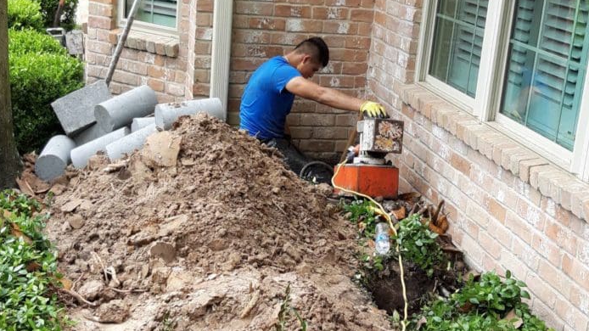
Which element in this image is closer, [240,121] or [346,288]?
[346,288]

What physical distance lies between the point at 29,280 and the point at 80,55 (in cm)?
603

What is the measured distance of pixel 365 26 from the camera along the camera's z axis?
6871 mm

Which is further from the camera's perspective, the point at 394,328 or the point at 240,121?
the point at 240,121

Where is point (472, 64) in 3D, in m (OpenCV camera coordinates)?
(1.21, -0.69, 5.53)

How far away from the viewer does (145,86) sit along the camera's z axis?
23.0 feet

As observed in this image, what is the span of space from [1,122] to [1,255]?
170cm

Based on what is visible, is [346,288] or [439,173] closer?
[346,288]

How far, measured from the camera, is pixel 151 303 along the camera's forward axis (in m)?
4.37

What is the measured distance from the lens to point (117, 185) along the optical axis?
5.65m

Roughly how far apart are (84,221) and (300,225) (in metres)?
1.40

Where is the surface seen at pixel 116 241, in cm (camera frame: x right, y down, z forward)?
(-109, 46, 501)

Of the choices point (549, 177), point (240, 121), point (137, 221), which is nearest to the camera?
point (549, 177)

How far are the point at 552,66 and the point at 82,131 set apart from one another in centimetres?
407

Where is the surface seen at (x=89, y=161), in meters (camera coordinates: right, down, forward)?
(-1.57, -0.03, 6.26)

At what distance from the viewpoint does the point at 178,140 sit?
5417 millimetres

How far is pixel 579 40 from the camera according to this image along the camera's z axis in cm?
437

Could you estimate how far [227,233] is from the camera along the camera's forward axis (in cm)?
478

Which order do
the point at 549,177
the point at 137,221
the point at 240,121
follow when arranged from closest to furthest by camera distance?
the point at 549,177 < the point at 137,221 < the point at 240,121

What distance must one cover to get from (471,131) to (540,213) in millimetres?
826

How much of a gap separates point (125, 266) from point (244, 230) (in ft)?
2.38

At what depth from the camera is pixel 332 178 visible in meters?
6.17

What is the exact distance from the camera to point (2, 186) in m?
5.88
